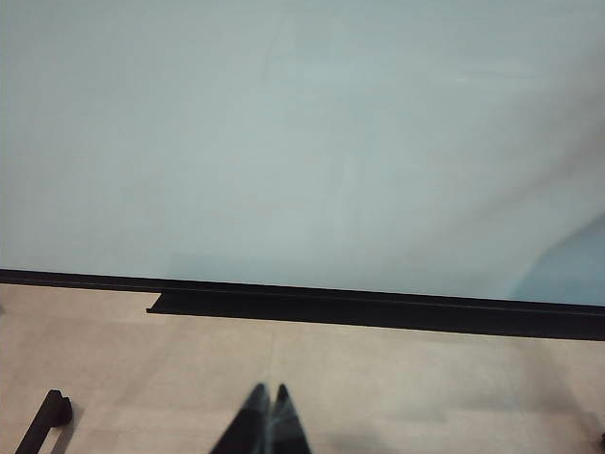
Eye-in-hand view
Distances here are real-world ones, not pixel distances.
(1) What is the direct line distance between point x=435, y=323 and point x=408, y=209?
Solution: Best guess: 158mm.
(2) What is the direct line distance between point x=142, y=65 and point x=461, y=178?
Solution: Best guess: 384mm.
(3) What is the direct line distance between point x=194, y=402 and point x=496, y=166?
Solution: Best guess: 431mm.
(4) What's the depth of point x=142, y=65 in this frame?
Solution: It's roughly 478mm from the lens.
